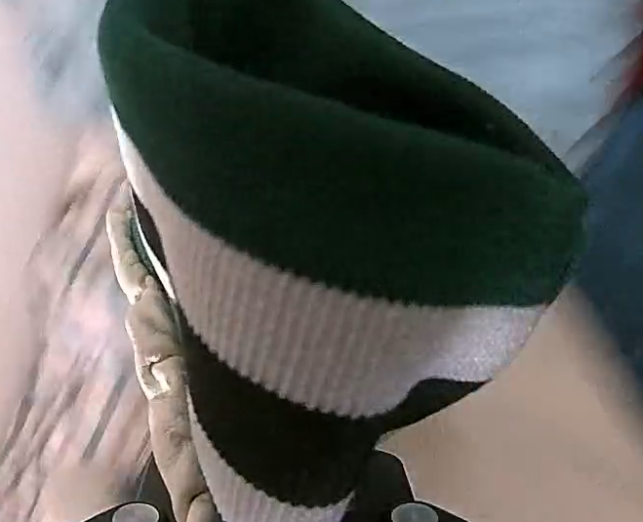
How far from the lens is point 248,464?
0.177 ft

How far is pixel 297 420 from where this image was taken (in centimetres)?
5.0

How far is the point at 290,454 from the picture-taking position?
52mm

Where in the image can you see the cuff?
(326, 208)

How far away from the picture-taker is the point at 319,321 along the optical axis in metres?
0.045
